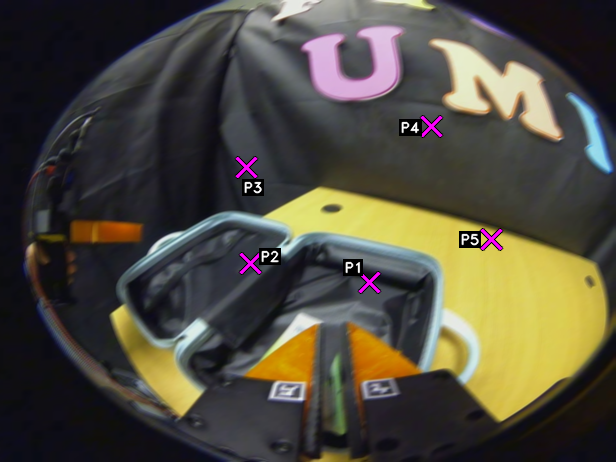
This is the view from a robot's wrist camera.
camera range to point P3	79.8 centimetres
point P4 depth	38.3 centimetres
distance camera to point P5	36.8 centimetres
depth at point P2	35.1 centimetres
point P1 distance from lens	31.8 centimetres
